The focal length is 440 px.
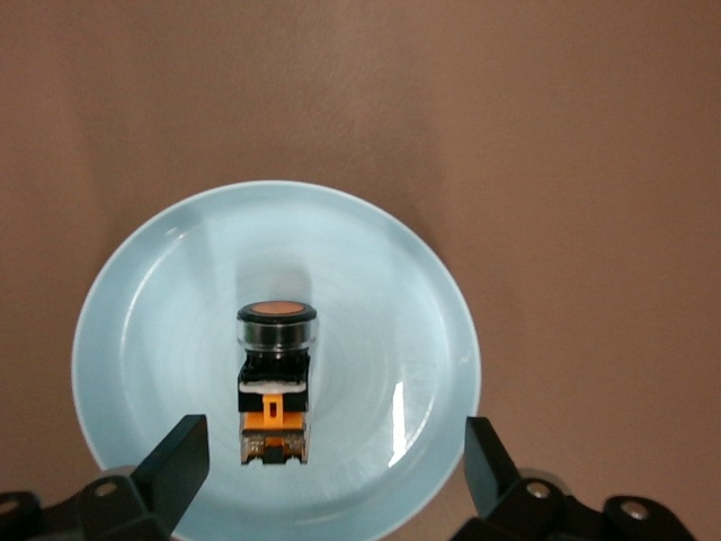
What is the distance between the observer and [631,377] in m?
0.230

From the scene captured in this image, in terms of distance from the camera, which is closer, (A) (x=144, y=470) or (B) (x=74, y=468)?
(A) (x=144, y=470)

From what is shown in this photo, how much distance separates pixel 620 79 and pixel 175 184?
21.4cm

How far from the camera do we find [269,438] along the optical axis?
0.616ft

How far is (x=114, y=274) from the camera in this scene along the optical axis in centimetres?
19.0

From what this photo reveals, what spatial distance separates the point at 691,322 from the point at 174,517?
0.826 feet

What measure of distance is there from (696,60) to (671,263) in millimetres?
96

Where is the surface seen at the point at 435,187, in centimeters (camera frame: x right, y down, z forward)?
(3.4, -4.2, 20.8)

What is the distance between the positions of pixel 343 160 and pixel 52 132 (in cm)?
13.1

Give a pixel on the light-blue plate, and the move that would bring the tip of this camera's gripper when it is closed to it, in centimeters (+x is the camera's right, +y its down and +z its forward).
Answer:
(148, 338), offset (-9.4, -3.2, 4.5)

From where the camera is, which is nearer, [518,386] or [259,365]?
[259,365]

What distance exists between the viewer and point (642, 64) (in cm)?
20.2

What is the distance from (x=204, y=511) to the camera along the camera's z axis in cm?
22.0

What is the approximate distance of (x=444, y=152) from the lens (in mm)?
205

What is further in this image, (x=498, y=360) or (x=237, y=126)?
(x=498, y=360)

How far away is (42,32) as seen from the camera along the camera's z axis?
0.188 m

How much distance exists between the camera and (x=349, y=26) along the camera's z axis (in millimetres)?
193

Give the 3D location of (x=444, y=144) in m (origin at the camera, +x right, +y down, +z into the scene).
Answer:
(0.038, -0.061, 0.204)

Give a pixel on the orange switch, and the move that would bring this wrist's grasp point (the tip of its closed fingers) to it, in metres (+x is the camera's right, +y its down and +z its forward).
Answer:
[275, 379], offset (-0.026, -0.019, 0.017)
